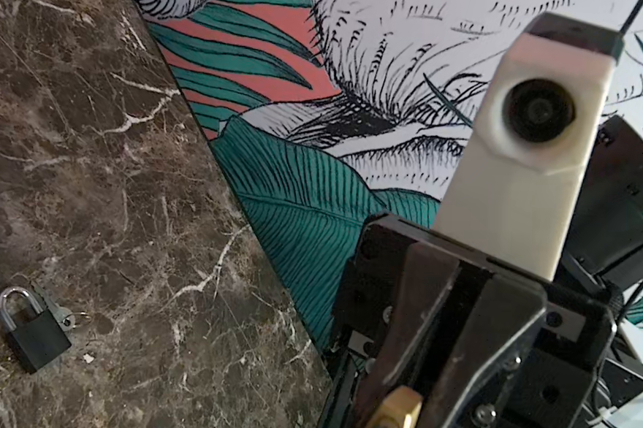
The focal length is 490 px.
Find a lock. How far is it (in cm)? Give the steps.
Pixel: (38, 339)
Edge pixels: (7, 287), (51, 362)
Size in the image = √((51 − 7)² + (362 − 287)²) = 87 px
Actual size ≈ 5.4 cm
Depth = focal length × actual size / size in the image = 490 × 5.4 / 87 = 30.4 cm
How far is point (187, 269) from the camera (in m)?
0.490
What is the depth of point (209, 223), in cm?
55.5
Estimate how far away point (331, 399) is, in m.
0.660
